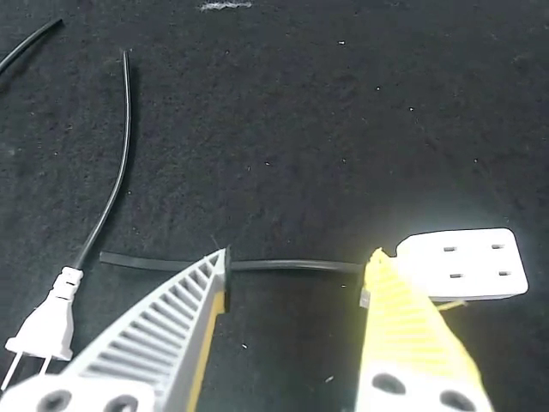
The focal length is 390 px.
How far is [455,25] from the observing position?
258 mm

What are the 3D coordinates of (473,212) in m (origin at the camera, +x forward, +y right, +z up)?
(0.202, 0.108, -0.007)

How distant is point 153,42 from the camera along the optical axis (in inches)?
9.72

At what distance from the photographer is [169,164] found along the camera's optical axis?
20.9cm

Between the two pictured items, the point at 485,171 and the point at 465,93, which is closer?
the point at 485,171

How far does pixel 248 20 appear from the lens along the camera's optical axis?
0.257 meters

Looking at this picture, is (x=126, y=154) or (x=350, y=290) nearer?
(x=350, y=290)

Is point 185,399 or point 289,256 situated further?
point 289,256

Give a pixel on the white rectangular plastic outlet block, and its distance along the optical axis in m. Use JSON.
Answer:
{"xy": [463, 275], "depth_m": 0.169}

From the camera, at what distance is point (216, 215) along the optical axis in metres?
0.197

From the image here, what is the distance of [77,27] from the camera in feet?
0.823

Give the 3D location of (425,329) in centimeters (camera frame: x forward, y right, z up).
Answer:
(9.5, 3.9, -3.1)

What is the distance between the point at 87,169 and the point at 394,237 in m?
0.162

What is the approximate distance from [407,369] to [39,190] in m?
0.192

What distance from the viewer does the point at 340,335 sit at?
0.175 metres

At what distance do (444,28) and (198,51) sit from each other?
16.1 cm

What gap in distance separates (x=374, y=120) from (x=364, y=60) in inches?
1.79

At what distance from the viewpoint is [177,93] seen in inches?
9.07
